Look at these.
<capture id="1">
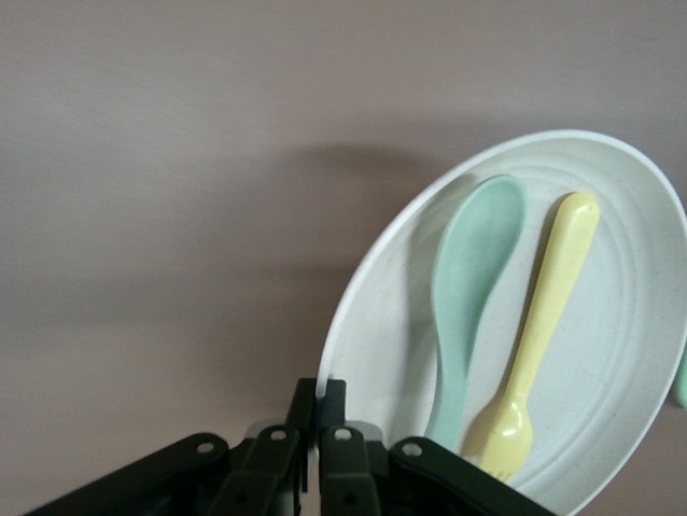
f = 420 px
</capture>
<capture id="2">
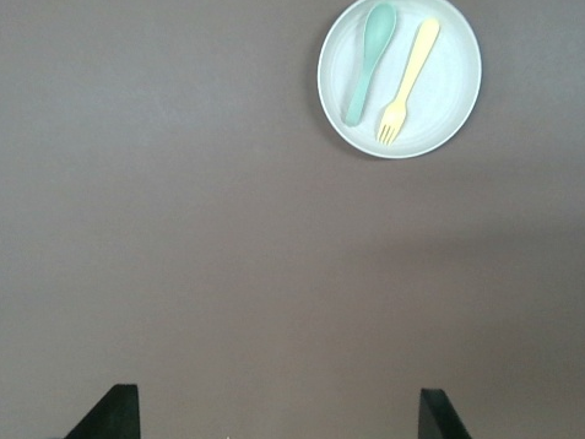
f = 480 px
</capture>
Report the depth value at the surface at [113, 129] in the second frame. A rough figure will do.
Estimated at 25 inches.
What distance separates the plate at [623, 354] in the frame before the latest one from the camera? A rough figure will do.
I'd say 9 inches.
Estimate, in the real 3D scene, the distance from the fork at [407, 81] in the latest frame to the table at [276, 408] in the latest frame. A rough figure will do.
About 19 inches, straight-line.
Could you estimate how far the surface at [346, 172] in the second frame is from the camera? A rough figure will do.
Maybe 25 inches.
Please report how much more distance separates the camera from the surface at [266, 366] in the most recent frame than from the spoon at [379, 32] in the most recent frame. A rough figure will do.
My estimate is 4 inches.
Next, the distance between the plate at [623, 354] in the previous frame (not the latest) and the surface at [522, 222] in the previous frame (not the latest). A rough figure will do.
approx 4 inches
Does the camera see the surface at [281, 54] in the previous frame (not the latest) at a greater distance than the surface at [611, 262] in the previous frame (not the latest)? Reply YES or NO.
YES
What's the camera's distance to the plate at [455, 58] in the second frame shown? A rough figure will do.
23 inches.
